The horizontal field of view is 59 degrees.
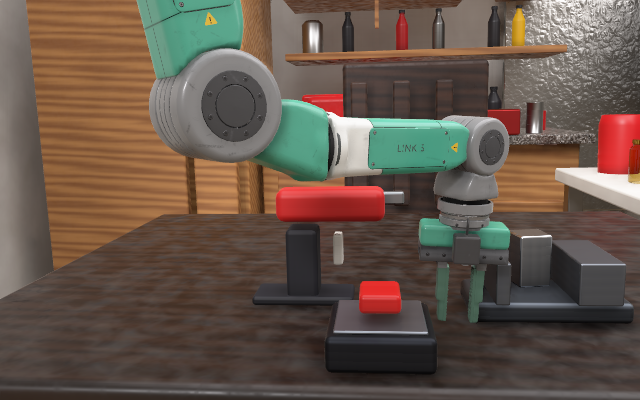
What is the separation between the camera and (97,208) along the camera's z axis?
2942 millimetres

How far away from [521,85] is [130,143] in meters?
2.414

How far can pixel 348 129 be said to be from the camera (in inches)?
22.99

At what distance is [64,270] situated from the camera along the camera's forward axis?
1.130 metres

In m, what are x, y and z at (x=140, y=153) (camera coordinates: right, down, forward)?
(-0.903, -0.234, 2.873)

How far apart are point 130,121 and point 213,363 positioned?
2.374 meters

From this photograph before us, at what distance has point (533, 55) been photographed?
3.226m

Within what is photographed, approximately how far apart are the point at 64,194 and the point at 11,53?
2.939 ft

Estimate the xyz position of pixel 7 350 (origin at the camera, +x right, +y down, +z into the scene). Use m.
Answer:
(-0.413, 0.199, 0.755)

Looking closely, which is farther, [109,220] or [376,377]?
[109,220]

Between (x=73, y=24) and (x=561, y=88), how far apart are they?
2.870m

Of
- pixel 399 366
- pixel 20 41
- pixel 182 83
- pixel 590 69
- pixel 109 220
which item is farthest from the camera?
pixel 590 69

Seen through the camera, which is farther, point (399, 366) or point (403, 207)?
point (403, 207)

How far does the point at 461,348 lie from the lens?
28.58 inches

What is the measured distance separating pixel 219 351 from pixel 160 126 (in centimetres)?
33.3

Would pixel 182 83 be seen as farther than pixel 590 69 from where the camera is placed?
No

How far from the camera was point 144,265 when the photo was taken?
1.151 metres

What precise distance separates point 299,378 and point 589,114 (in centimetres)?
353.3

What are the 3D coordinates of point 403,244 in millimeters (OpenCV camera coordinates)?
(186, 99, 1270)

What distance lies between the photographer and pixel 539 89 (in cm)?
364.2

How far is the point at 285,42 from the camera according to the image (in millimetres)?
3831

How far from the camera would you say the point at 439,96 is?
2.001 metres

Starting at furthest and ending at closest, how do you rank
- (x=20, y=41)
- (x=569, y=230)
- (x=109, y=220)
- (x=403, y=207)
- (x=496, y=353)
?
(x=20, y=41)
(x=109, y=220)
(x=403, y=207)
(x=569, y=230)
(x=496, y=353)
